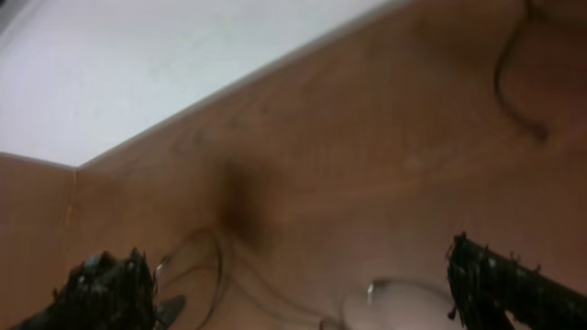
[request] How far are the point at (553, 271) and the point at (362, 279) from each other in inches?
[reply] About 9.1 inches, straight-line.
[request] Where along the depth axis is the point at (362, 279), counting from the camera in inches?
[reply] About 18.0 inches.
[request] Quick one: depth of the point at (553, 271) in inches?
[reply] I'd estimate 13.7 inches.
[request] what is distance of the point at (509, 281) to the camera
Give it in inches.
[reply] That's 2.6 inches.
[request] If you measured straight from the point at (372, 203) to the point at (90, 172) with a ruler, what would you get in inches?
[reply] Best guess: 37.4 inches.
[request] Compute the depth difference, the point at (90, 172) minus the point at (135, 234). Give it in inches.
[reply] The gap is 8.1 inches.
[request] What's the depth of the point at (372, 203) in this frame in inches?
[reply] Depth: 18.8 inches.
